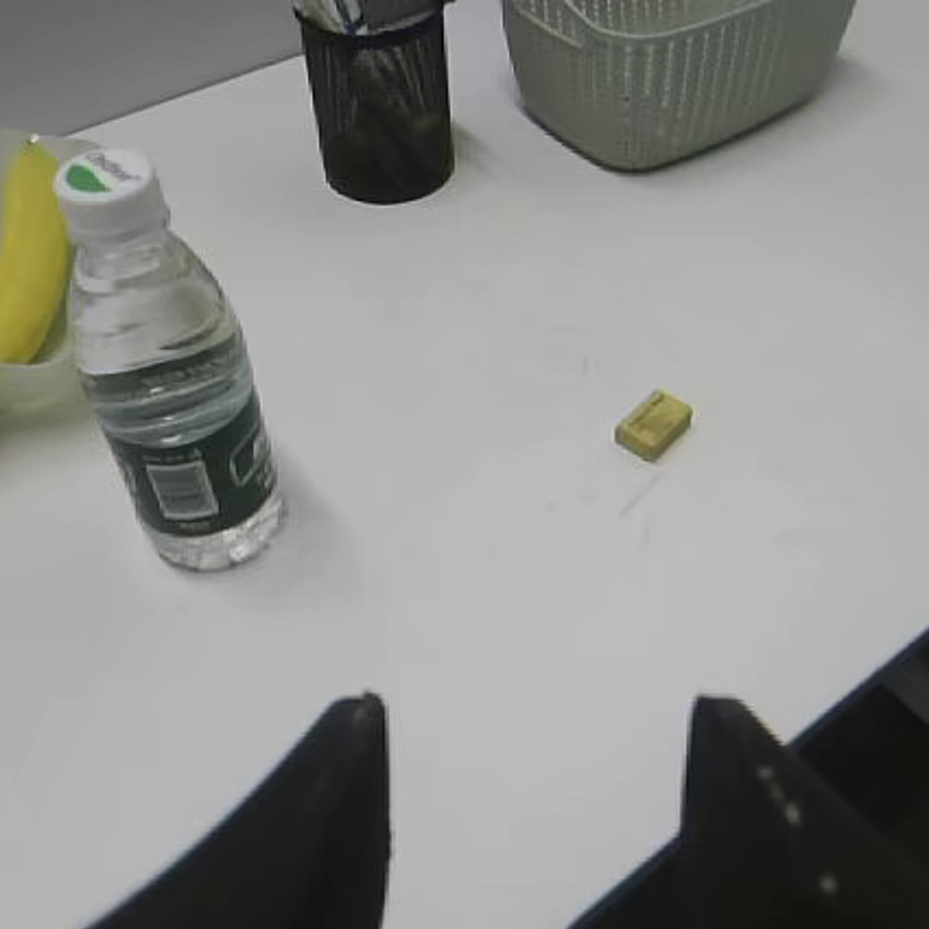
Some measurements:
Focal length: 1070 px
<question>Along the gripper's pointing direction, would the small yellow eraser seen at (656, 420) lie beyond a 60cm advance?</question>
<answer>no</answer>
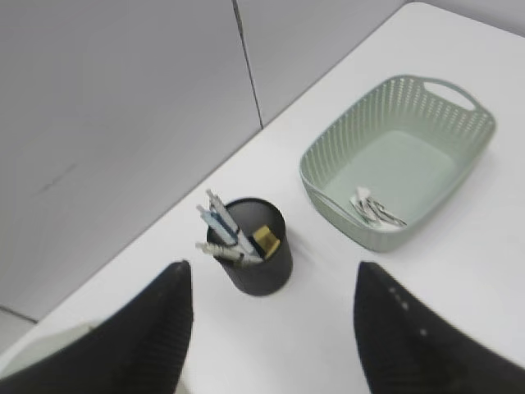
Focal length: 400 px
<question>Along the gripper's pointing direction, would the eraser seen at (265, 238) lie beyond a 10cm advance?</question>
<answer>yes</answer>
